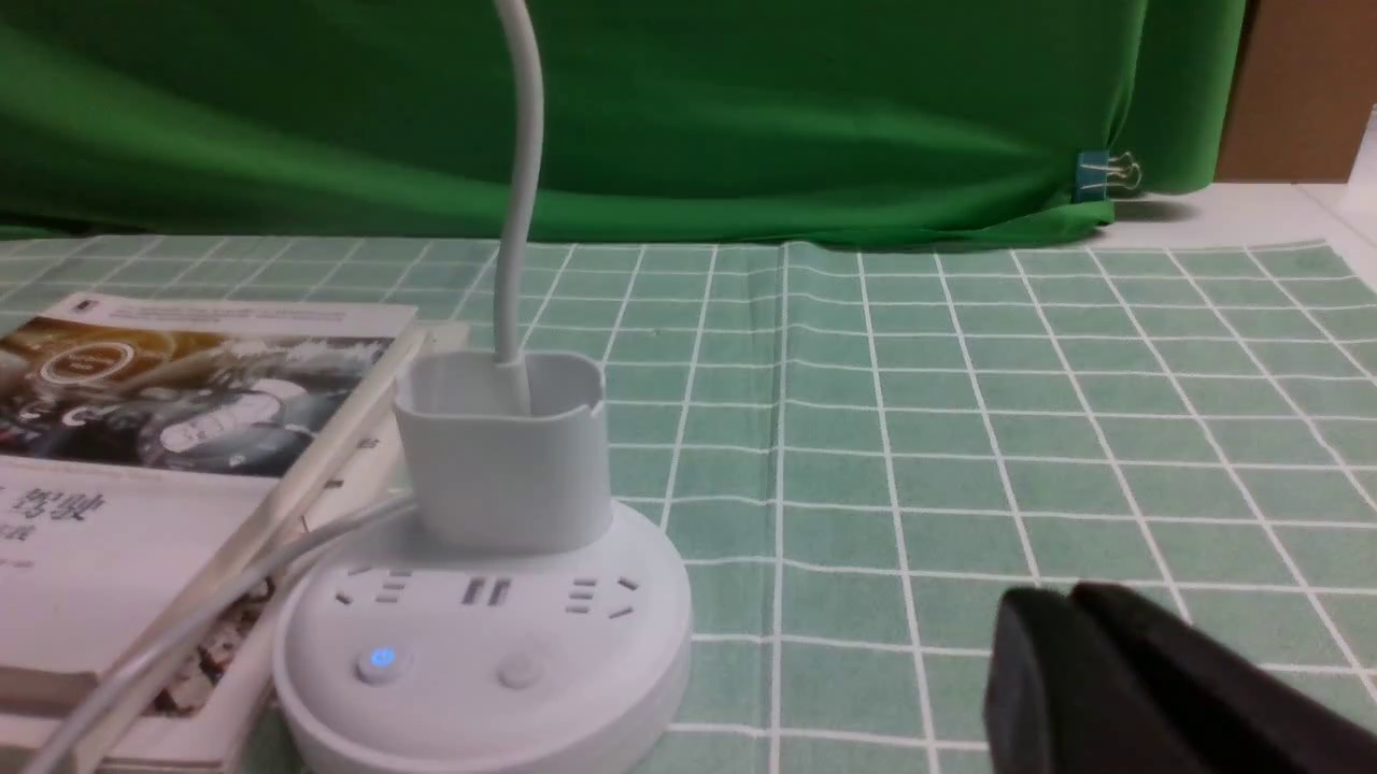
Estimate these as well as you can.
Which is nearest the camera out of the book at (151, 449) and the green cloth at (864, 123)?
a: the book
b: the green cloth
a
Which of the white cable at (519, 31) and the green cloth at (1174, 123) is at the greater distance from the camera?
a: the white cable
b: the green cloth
b
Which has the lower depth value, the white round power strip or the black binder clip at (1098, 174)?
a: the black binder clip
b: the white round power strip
b
